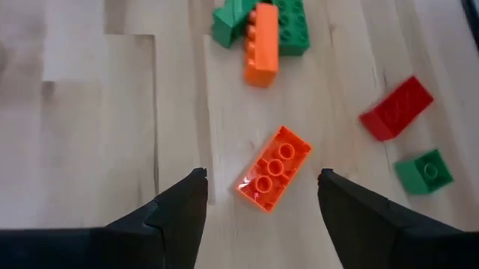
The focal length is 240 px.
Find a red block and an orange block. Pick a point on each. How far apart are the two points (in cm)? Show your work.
Red block: pixel (396, 108), depth ~ 21.8 cm
Orange block: pixel (273, 168), depth ~ 19.3 cm
Offset across the image ~ 12.5 cm
Depth offset = 21.8 - 19.3 = 2.5 cm
Distance = sqrt(offset across the image**2 + depth offset**2) = sqrt(12.5**2 + 2.5**2) = 12.7 cm
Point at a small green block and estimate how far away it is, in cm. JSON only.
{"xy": [423, 171], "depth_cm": 21.1}
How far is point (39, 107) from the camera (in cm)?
18.8
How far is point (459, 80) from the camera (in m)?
0.270
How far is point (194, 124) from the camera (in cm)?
20.7
